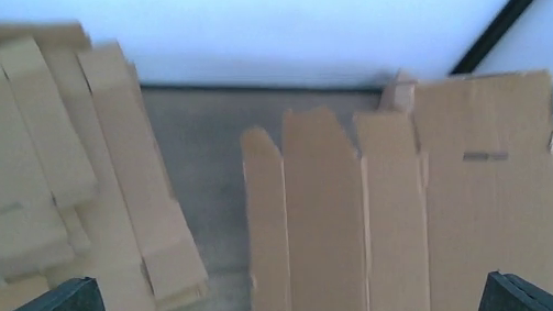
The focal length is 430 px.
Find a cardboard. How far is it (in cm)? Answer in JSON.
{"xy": [167, 245], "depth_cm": 48.5}
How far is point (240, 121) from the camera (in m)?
0.68
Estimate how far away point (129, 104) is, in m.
0.58
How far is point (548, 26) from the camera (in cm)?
79.1
